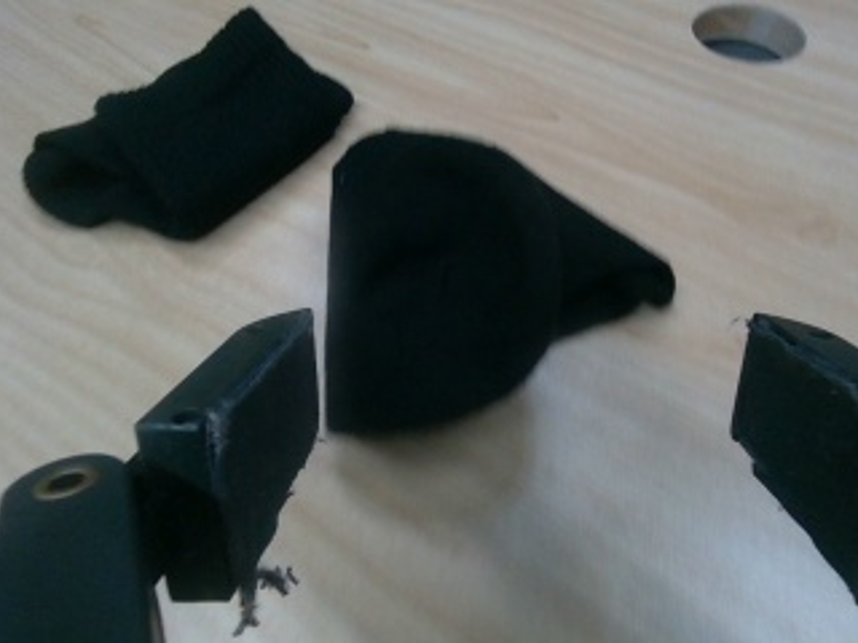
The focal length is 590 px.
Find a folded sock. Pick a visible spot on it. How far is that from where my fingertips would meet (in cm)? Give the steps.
Where the fingertips would meet: pixel (514, 355), depth: about 11.2 cm
Folded sock: pixel (191, 143), depth: about 19.8 cm
Ahead = object depth - fingertip depth = 19.8 - 11.2 = 8.6 cm
Right of the fingertips: about -10.3 cm
Down from the fingertips: about -6.7 cm
Total distance = sqrt(ahead^2 + right^2 + down^2) = sqrt(8.6^2 + (-10.3)^2 + (-6.7)^2) = 15.0 cm
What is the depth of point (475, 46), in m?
0.27
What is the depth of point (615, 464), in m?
0.15
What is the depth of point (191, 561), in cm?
6.9
